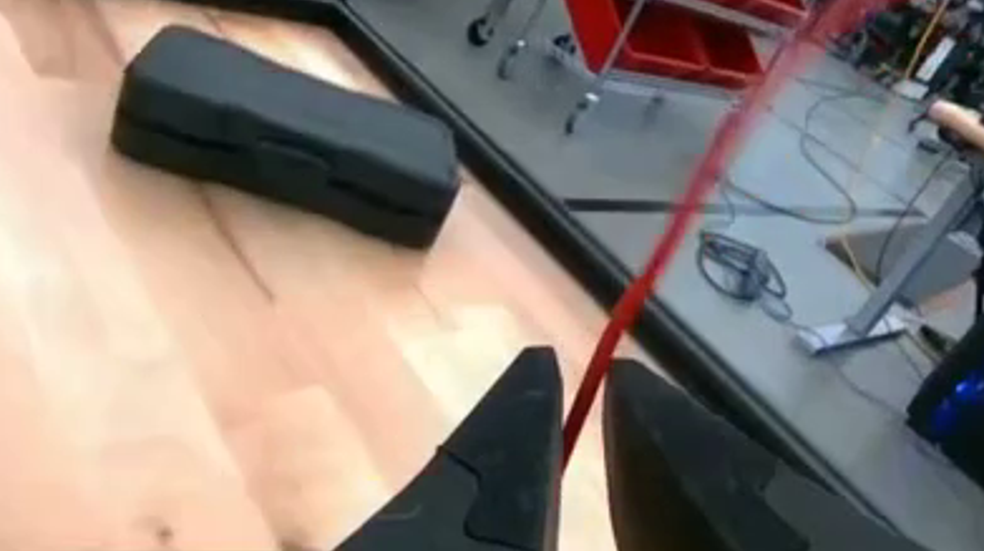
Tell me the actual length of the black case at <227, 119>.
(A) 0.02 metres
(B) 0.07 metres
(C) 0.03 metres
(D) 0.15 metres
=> D
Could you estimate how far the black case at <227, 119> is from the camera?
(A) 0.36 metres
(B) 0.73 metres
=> A
